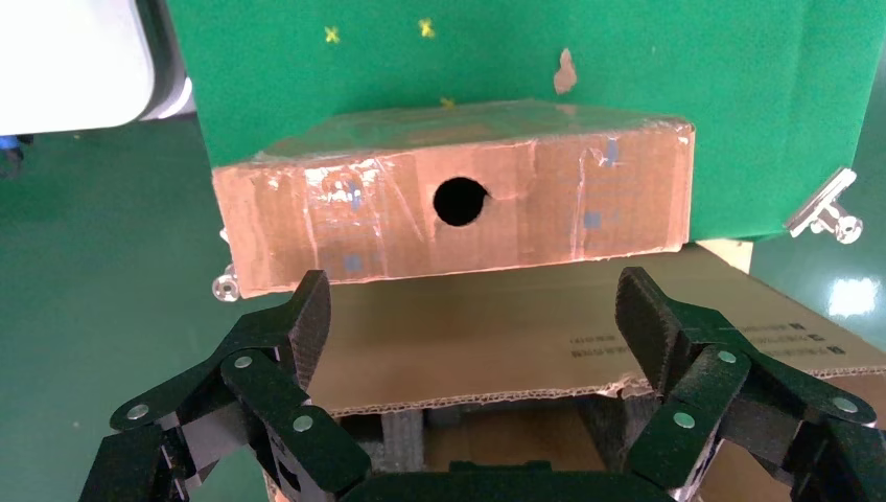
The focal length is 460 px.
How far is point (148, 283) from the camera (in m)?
0.45
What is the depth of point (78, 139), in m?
0.40
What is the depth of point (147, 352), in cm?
47.8
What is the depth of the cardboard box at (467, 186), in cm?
17.6
